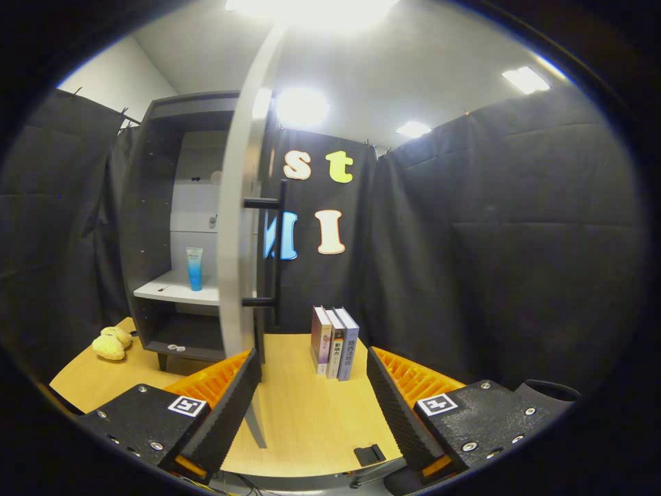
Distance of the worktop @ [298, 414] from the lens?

Roughly 18 inches.

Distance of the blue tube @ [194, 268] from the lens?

Roughly 21 inches.

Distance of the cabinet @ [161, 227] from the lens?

Roughly 24 inches.

